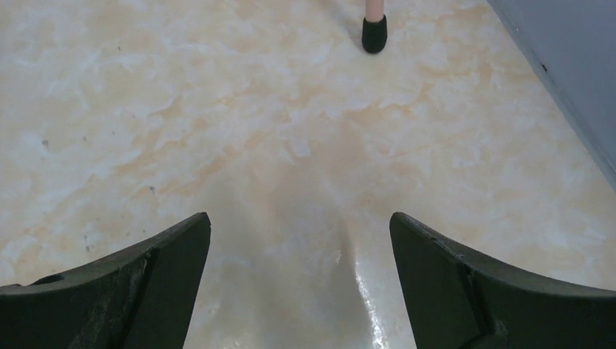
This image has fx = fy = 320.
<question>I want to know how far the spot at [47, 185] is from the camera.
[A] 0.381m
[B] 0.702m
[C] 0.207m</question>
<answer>C</answer>
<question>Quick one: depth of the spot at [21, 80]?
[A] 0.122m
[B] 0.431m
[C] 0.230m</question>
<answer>C</answer>
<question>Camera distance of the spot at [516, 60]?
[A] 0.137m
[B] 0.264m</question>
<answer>B</answer>
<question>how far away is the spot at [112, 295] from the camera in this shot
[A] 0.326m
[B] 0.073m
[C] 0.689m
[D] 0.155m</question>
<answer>B</answer>
